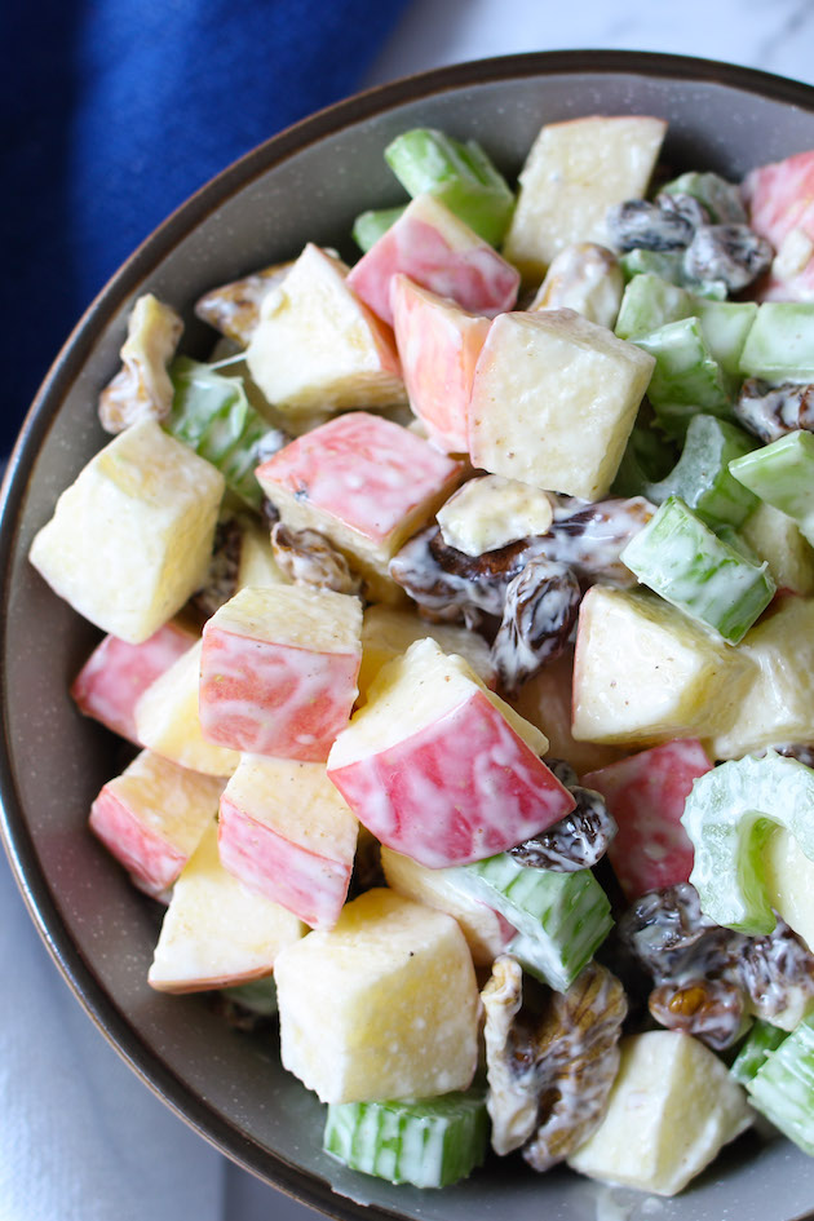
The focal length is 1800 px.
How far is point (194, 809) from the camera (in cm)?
20.9
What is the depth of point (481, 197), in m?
0.21
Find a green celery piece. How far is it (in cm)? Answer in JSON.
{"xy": [411, 1137], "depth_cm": 19.4}
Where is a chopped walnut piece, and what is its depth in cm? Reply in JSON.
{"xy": [549, 1061], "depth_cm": 19.5}
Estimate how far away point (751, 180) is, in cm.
21.8
